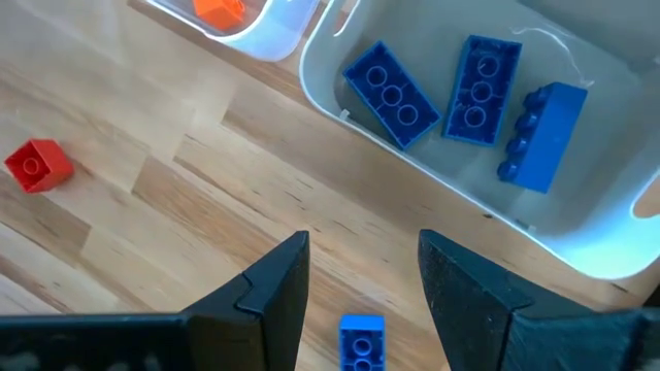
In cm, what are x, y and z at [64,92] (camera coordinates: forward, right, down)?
(28.0, -23.0, -8.0)

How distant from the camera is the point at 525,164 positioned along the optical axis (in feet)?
0.669

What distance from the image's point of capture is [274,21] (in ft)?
0.612

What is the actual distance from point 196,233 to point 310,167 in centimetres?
11.1

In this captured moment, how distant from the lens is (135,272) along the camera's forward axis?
0.941 feet

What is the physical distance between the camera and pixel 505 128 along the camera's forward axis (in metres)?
0.234

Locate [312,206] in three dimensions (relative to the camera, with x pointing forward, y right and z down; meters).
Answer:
(0.261, -0.018, 0.015)

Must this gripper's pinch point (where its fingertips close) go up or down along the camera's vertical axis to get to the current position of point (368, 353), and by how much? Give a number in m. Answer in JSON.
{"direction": "down", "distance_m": 0.104}

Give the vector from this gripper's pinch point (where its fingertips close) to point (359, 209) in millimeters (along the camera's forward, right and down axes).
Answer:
(147, 7, -1)

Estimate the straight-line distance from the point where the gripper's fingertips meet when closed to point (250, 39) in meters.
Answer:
0.133

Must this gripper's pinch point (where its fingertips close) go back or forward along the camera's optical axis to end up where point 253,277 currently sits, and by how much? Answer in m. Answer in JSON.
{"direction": "back", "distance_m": 0.037}

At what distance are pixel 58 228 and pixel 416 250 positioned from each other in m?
0.309

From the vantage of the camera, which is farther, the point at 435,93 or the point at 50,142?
the point at 50,142

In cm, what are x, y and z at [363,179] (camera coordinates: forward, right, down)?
(25.4, 2.1, -0.5)

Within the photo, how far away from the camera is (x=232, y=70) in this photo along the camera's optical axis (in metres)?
0.259

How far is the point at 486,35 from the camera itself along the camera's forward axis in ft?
0.749

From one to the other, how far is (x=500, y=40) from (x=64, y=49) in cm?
33.7

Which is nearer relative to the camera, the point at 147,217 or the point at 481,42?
the point at 481,42

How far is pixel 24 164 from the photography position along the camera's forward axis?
10.45 inches

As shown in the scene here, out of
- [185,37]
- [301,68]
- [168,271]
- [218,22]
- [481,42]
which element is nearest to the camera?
[301,68]

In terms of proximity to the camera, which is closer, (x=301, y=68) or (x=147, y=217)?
(x=301, y=68)

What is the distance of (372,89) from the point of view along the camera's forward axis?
8.74 inches

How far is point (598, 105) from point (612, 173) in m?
0.047

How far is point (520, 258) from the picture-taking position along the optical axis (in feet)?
0.803

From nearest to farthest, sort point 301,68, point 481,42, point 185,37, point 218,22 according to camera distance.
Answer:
point 301,68, point 481,42, point 218,22, point 185,37

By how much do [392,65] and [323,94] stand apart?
2.03 inches

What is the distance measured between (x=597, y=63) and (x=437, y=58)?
0.340 feet
